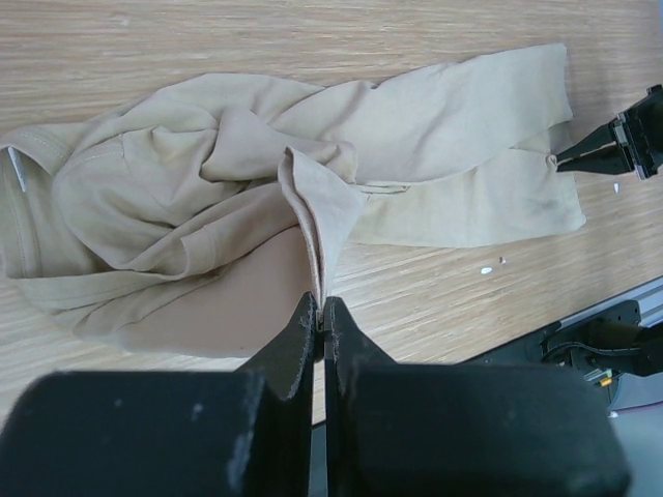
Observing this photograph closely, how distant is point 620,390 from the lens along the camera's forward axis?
0.58 metres

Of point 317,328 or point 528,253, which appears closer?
point 317,328

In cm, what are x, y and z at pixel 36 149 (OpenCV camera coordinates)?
(-20.2, -6.9, 27.5)

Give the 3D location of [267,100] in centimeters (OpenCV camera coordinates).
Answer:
(-5.9, -13.7, 36.9)

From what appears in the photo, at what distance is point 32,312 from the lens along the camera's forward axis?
11.72 inches

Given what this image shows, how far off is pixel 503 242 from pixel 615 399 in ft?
1.02

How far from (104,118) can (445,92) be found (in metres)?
0.34

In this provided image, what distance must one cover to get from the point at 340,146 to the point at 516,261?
29.3 cm

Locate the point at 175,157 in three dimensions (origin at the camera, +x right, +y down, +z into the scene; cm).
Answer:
(-12.4, -7.3, 32.0)

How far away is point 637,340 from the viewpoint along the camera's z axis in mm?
480

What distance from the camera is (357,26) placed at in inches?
16.05

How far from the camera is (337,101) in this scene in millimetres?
398

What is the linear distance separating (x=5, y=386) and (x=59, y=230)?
12.1cm

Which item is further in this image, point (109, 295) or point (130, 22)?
point (130, 22)

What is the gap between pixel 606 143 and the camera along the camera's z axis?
45.8 centimetres

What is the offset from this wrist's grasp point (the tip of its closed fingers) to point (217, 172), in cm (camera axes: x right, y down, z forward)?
(-8.8, -8.1, 17.3)

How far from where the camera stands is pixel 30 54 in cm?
29.6

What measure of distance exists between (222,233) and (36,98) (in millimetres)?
175

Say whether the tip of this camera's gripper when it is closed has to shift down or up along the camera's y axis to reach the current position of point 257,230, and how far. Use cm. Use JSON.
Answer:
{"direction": "up", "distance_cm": 3.2}

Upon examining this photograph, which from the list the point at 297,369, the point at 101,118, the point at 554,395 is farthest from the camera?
the point at 101,118

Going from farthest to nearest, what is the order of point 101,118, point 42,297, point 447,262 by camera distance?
point 447,262 → point 101,118 → point 42,297

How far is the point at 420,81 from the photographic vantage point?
17.22 inches

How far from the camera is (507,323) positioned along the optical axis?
1.626 feet

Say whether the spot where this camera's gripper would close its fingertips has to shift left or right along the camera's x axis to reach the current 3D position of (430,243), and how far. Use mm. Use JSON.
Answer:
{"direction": "right", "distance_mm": 110}

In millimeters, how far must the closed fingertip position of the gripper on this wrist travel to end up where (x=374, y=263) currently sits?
272

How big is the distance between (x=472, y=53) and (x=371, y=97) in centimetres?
15.5

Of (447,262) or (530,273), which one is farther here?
(530,273)
